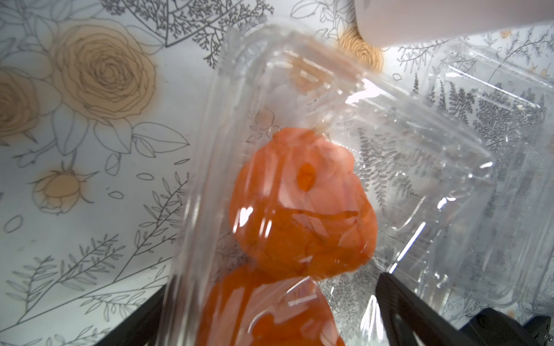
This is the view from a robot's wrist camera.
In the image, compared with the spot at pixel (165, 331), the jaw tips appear higher.
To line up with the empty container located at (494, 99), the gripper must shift right.
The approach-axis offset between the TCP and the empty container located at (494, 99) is 14.0cm.
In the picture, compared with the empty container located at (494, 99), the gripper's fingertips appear lower.
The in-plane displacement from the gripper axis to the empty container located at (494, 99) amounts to 21.3cm right and 6.2cm up.
